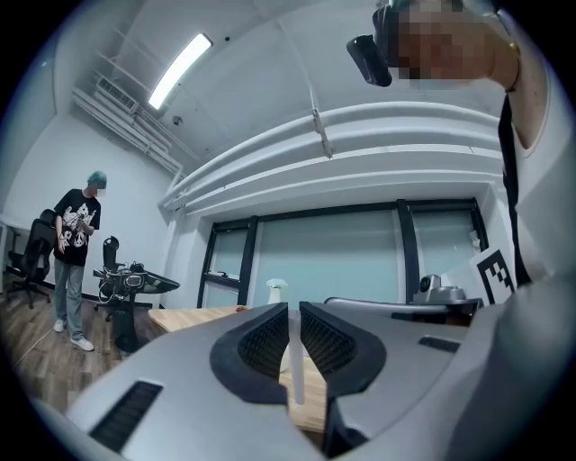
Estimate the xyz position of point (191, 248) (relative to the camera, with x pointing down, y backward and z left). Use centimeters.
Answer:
(25.0, -174.5, 148.7)

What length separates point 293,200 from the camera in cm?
129.9

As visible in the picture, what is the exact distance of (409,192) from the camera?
91.9 cm

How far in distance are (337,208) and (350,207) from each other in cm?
12.6

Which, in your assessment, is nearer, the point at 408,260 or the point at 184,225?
the point at 408,260

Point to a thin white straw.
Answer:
(294,373)

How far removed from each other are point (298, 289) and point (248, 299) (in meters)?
0.636

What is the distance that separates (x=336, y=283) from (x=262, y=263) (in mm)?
849

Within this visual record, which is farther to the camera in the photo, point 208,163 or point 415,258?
point 208,163

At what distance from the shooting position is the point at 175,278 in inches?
67.33

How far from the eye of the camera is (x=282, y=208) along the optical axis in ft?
4.874

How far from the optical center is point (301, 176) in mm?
1243

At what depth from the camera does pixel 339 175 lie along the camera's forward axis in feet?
3.765

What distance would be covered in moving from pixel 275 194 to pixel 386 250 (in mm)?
1176

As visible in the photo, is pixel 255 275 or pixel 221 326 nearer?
pixel 221 326

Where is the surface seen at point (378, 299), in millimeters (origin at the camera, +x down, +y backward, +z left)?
(559, -947, -723)

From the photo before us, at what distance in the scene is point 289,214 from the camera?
1.548 m

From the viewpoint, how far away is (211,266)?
1.914 meters
